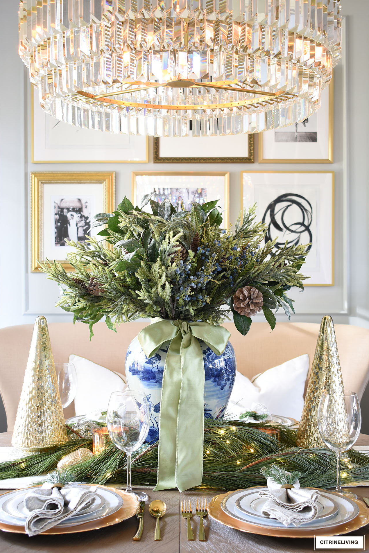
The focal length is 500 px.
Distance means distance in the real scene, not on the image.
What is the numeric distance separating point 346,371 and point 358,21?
184cm

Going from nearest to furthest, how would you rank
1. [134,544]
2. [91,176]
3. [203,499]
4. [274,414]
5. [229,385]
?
1. [134,544]
2. [203,499]
3. [229,385]
4. [274,414]
5. [91,176]

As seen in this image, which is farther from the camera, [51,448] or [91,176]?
[91,176]

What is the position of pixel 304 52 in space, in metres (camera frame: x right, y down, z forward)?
(0.26, -0.49, 1.10)

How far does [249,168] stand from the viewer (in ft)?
8.74

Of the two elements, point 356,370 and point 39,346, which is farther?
point 356,370

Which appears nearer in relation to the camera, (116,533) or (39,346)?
(116,533)

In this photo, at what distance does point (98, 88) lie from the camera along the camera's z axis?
52.7 inches

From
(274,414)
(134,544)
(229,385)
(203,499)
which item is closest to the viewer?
(134,544)

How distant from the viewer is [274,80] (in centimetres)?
112

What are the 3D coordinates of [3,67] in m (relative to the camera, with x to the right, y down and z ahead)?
(-0.97, -1.12, 2.66)

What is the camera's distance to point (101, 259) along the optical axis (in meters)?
1.15

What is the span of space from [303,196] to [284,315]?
0.64 m

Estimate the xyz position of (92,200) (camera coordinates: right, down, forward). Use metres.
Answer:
(-0.49, -0.40, 2.64)

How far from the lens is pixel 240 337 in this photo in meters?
2.48

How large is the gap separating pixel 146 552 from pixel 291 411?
1575mm

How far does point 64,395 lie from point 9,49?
7.04 ft

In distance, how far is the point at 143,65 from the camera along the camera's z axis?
3.63 ft

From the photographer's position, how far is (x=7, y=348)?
7.71ft

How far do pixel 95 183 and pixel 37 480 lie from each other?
6.20 ft

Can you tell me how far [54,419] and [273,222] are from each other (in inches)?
69.5

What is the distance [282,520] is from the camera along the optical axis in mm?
740

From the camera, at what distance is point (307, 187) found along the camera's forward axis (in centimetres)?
265
